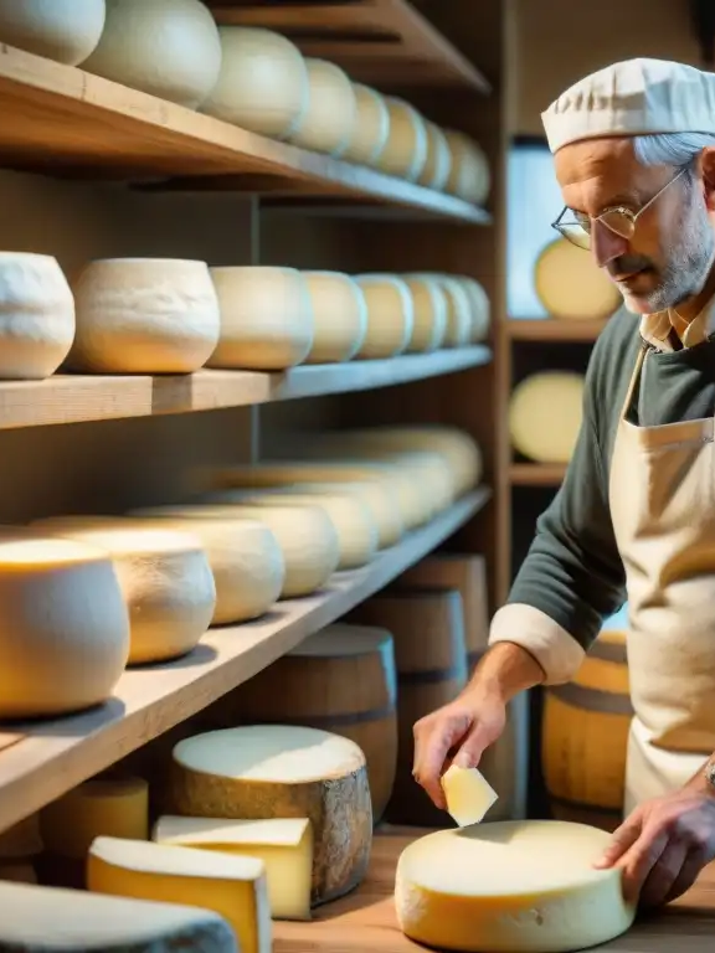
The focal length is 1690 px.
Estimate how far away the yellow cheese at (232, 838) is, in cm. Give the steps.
Edge pixels: (152, 839), (313, 843)
Real size ~ 17.8 cm
Apparent size = sqrt((313 - 152)**2 + (843 - 839)**2) = 161 px
Depth = focal length * real size / apparent size = 1690 * 17.8 / 161 = 186.8 cm
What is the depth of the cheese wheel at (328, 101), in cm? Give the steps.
Edge pixels: (334, 63), (321, 153)
Real size ~ 15.3 cm
Apparent size = sqrt((334 - 321)**2 + (153 - 63)**2) = 91 px
Depth = focal length * real size / apparent size = 1690 * 15.3 / 91 = 284.1 cm
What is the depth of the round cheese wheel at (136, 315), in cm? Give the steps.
Edge pixels: (75, 317), (220, 318)
Real size ~ 17.5 cm
Apparent size = sqrt((220 - 75)**2 + (318 - 317)**2) = 145 px
Depth = focal length * real size / apparent size = 1690 * 17.5 / 145 = 204.0 cm
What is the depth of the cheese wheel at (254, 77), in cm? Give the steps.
Edge pixels: (272, 31), (248, 130)
Real size ~ 15.1 cm
Apparent size = sqrt((272 - 248)**2 + (130 - 31)**2) = 102 px
Depth = focal length * real size / apparent size = 1690 * 15.1 / 102 = 250.2 cm
